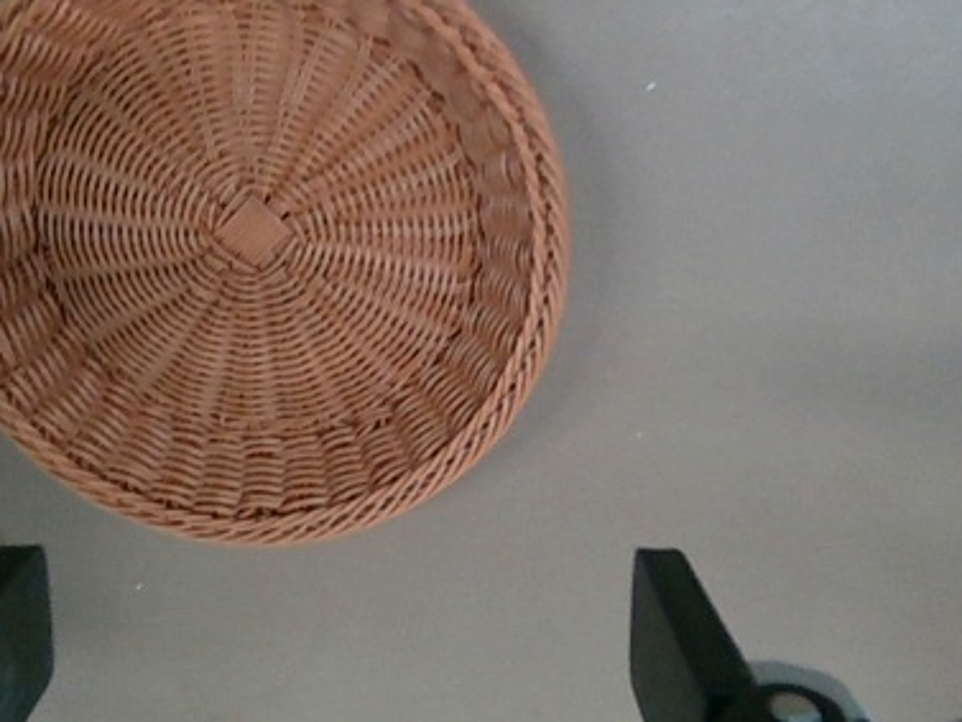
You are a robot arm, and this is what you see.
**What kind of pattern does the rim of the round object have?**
A braided, rope-like weave

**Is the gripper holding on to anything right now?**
No, the gripper's jaws are open and not holding anything.

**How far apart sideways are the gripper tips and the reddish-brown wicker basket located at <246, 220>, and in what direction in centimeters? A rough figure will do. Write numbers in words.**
seven centimetres left

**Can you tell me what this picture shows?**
An empty round brown wicker basket sits on a plain grey surface, with the dark jaws of a gripper visible at the bottom edge.

